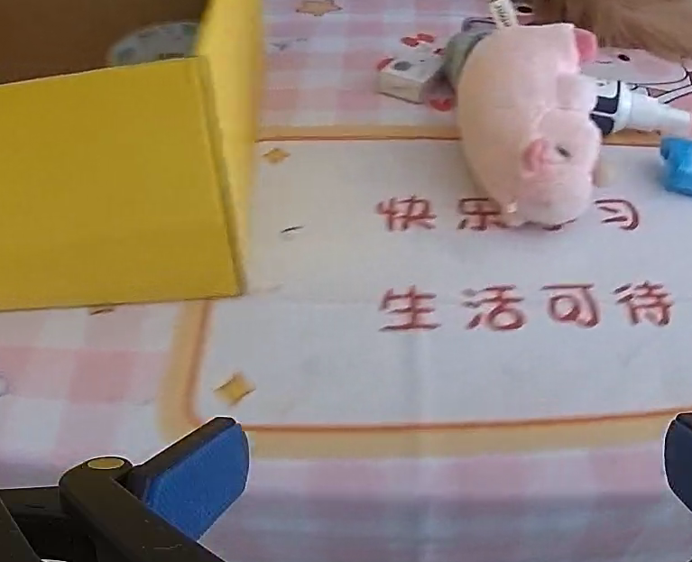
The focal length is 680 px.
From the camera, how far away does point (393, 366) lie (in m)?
0.270

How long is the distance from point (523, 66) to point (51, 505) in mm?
284

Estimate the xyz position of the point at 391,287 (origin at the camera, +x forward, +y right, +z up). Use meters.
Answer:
(0.300, 0.020, -0.003)

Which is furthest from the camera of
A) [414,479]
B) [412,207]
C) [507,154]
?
[412,207]

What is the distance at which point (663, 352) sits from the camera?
0.880 ft

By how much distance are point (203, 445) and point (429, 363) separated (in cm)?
16.0

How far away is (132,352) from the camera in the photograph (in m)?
0.280

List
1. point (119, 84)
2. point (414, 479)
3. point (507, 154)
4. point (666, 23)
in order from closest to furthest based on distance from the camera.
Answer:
point (119, 84) → point (414, 479) → point (507, 154) → point (666, 23)

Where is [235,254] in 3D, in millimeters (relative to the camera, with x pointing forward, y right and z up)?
(280, -47, 11)

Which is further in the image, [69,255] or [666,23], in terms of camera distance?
[666,23]

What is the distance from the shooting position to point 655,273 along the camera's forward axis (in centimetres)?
30.0

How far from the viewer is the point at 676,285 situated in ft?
0.966

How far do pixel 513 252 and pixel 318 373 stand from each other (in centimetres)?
11.3

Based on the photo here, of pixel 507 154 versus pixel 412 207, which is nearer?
pixel 507 154

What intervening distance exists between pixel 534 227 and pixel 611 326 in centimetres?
6.9

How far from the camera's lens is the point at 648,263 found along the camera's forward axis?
304 mm

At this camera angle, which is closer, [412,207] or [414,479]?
[414,479]

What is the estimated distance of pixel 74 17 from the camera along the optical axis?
15.65 inches

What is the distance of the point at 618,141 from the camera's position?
1.232ft

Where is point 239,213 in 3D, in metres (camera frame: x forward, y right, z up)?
(0.281, -0.045, 0.028)

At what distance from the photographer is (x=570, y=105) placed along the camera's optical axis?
11.83 inches

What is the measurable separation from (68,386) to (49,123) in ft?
0.358

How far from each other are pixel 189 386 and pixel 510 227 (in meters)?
0.171
